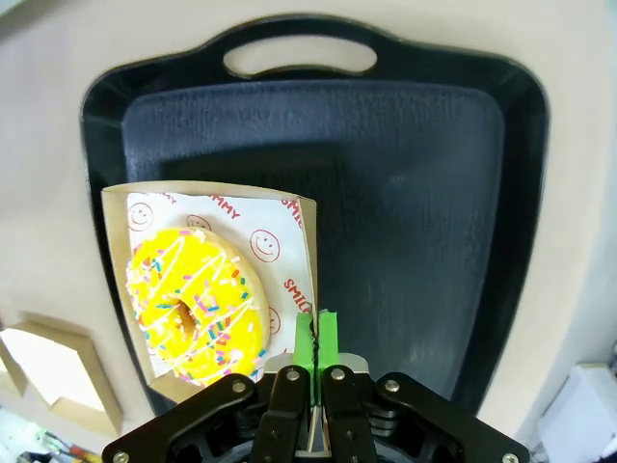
Give the depth of the yellow donut at (198, 304) relative to the camera. [centimetres] Roughly is fine. Leave out the unit.
17
What's the distance to pixel (482, 34) from the camera position (centimetres)? Roughly is fine. Leave out the unit.
17
does the camera sit more than 40cm from pixel (226, 199)
No.
Identify the one closer to the camera: pixel (289, 16) or pixel (90, 18).
pixel (289, 16)
Report the depth value at pixel (489, 88). [centimetres] Roughly is fine. Leave out the unit.
17
How far back from the lens is pixel (523, 366) (centimetres)? Roughly is fine. Leave out the unit.
26
